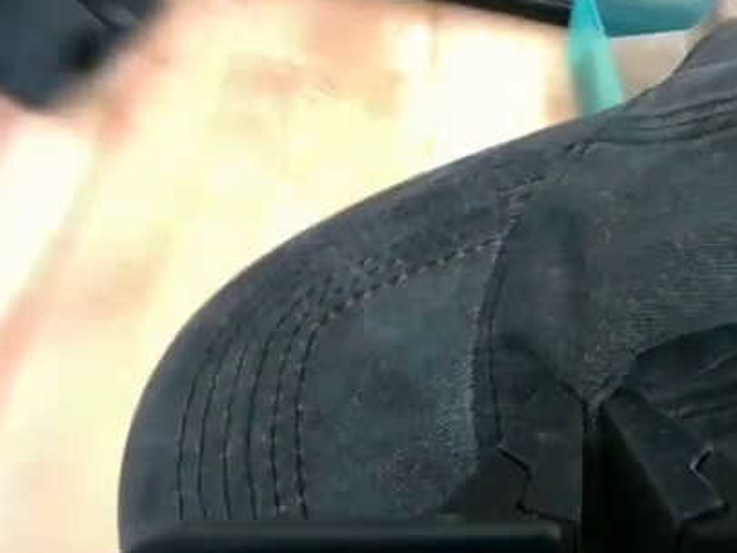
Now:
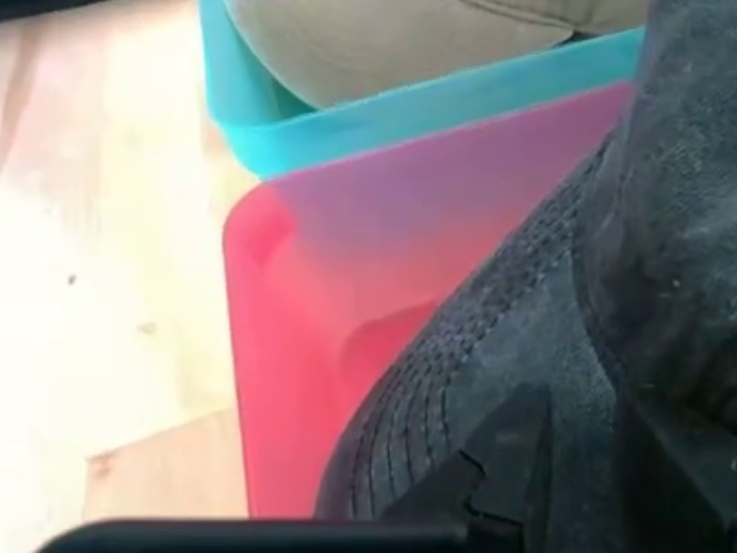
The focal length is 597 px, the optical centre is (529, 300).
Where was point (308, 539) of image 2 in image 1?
on the gripper
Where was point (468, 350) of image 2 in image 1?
moved
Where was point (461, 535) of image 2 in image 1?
on the gripper
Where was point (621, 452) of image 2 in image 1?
on the gripper
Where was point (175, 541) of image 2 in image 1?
on the gripper
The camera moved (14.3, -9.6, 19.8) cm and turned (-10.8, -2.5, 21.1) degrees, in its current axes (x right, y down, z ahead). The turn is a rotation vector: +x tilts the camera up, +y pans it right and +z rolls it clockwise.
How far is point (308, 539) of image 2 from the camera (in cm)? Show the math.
In image 1: it moves with the camera, so can't triangulate
Estimated depth ≈ 3.6 cm
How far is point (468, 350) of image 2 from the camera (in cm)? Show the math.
In image 1: it moved, so can't triangulate
Estimated depth ≈ 12.2 cm
